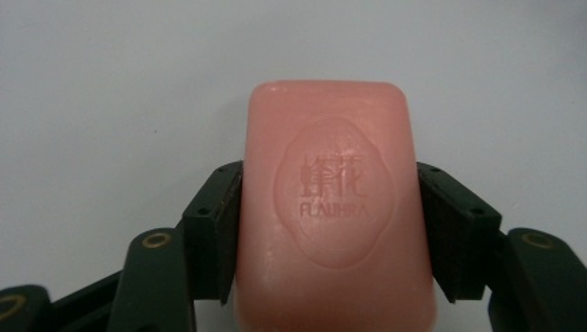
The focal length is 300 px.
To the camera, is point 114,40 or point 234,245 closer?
point 234,245

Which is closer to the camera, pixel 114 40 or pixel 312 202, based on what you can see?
pixel 312 202

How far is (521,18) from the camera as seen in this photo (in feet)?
0.472

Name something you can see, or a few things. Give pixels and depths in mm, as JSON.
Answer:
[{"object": "pale lavender tabletop", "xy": [104, 83], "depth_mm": 127}]

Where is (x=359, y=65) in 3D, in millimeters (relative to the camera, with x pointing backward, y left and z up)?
(-132, -29, 44)

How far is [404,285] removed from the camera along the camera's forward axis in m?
0.070

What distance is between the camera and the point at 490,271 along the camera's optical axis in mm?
67

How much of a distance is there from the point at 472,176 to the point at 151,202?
121mm

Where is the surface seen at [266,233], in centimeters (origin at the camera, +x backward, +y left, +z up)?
(-7.3, 0.7, -1.6)

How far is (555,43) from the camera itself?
0.139 m

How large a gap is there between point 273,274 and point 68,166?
96 millimetres

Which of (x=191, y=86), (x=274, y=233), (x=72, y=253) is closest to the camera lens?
(x=274, y=233)

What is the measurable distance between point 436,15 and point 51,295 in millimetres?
193

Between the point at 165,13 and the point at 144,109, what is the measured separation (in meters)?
0.053

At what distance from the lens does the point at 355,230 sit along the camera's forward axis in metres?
0.072

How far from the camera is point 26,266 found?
10.1 cm

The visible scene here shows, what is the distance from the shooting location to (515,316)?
5.9cm

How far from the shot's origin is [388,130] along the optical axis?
0.269 ft
